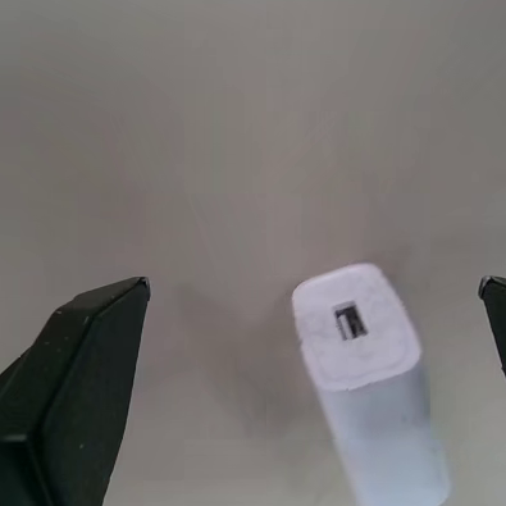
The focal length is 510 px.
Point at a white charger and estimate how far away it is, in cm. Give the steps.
Pixel: (363, 384)
Edges: (323, 411), (425, 374)
Span in the image = √((425 - 323)² + (411 - 374)²) = 109 px
True span ≈ 2.1 cm
Depth = focal length · true span / span in the image = 510 · 2.1 / 109 = 9.8 cm
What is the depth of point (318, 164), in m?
0.106
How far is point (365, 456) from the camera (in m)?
0.103
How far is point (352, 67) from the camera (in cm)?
9.7
